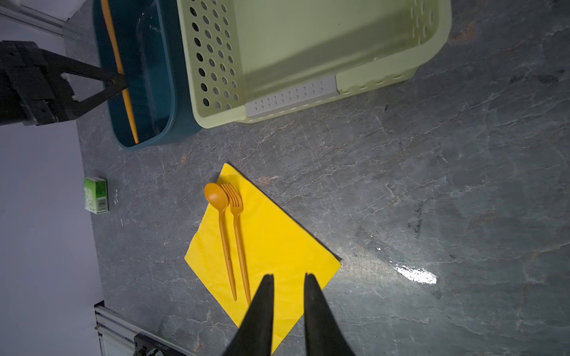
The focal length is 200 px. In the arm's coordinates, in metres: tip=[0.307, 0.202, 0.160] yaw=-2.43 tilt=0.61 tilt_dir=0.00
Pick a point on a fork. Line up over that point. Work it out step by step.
Fork: pixel (236, 203)
Where the gripper would land: (285, 285)
Gap right in the image ≈ -0.158 m
Gap up in the image ≈ -0.010 m, ignoring height (the point only appears above the landing spot because of the viewpoint)
Image right, in the arm's axes = (cos(yaw), sin(yaw)) = (cos(-2.43), sin(-2.43)) = (-0.757, -0.653)
Image up, in the arm's axes = (-sin(yaw), cos(yaw)) = (0.653, -0.757)
Move = gap right × image right + gap up × image up = -0.158 × (-0.757, -0.653) + (-0.010) × (0.653, -0.757) = (0.113, 0.111) m
Goal = tip + move = (0.307, 0.202) + (0.113, 0.111) = (0.420, 0.313) m
Distance to move = √(0.113² + 0.111²) = 0.158 m
Lined up before moving (within 0.02 m)? 0.158 ≥ 0.02, so no
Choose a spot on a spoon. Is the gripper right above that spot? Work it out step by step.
Spoon: pixel (216, 197)
Where the gripper would land: (285, 285)
Gap right in the image ≈ -0.185 m
Gap up in the image ≈ -0.002 m
Image right, in the arm's axes = (cos(yaw), sin(yaw)) = (cos(-2.43), sin(-2.43)) = (-0.757, -0.653)
Image up, in the arm's axes = (-sin(yaw), cos(yaw)) = (0.653, -0.757)
Move = gap right × image right + gap up × image up = -0.185 × (-0.757, -0.653) + (-0.002) × (0.653, -0.757) = (0.139, 0.122) m
Goal = tip + move = (0.307, 0.202) + (0.139, 0.122) = (0.446, 0.324) m
Distance to move = √(0.139² + 0.122²) = 0.185 m
Lined up (within 0.02 m)? 0.185 ≥ 0.02, so no
